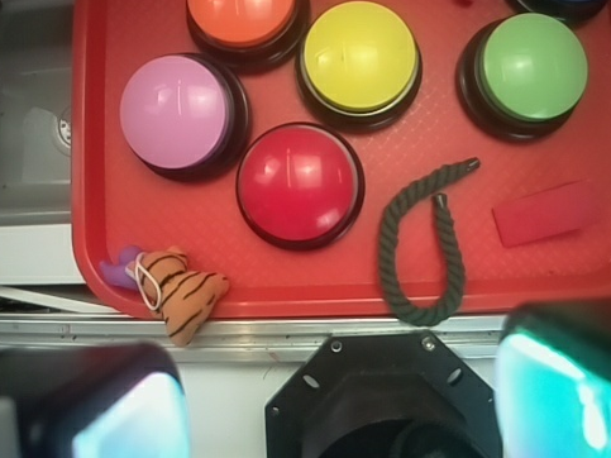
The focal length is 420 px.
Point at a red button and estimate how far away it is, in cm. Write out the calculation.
Pixel: (299, 181)
Opposite edges: (237, 187), (361, 187)
Size in the image = 361 - 237 = 124 px
Physical size ≈ 8.1 cm
Depth = focal length * physical size / size in the image = 420 * 8.1 / 124 = 27.4 cm
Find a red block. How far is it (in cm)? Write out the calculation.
Pixel: (544, 214)
Opposite edges: (496, 227), (598, 200)
Size in the image = sqrt((598 - 496)^2 + (227 - 200)^2) = 106 px
Physical size ≈ 7.0 cm
Depth = focal length * physical size / size in the image = 420 * 7.0 / 106 = 27.7 cm
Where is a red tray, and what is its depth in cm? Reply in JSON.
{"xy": [101, 253], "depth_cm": 29.1}
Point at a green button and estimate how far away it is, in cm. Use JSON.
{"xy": [530, 70], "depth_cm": 26.2}
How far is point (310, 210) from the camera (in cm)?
26.6
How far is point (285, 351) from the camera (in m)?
0.285
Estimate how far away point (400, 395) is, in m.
0.229
